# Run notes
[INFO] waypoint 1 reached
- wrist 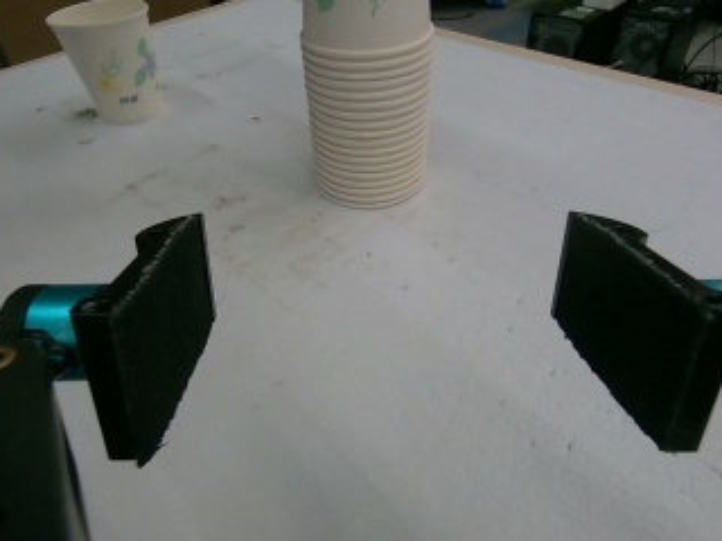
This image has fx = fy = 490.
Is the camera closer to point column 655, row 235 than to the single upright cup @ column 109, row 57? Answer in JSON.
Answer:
{"answer": true}
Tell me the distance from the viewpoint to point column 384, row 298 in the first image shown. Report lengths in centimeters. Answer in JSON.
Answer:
{"answer_cm": 24.7}
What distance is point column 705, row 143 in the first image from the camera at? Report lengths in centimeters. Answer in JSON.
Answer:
{"answer_cm": 34.4}
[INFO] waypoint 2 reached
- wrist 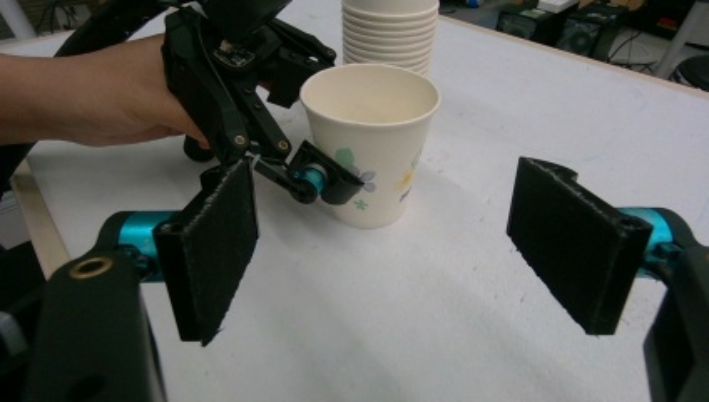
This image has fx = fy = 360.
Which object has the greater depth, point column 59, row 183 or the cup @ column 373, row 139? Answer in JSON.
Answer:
{"answer": "point column 59, row 183"}
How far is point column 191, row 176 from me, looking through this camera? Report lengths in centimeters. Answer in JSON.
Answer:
{"answer_cm": 26.7}
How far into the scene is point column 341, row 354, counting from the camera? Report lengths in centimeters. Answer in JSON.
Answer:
{"answer_cm": 17.2}
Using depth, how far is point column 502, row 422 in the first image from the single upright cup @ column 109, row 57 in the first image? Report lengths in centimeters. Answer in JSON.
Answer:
{"answer_cm": 37.2}
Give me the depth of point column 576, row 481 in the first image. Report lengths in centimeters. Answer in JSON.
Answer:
{"answer_cm": 17.8}
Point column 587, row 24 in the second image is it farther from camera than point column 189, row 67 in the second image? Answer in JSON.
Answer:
{"answer": true}
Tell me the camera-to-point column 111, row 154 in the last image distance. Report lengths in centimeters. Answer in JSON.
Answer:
{"answer_cm": 28.6}
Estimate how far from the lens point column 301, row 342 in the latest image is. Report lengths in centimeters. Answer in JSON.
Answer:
{"answer_cm": 17.6}
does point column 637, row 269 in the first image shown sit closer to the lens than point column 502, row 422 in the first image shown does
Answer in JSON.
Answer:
{"answer": true}
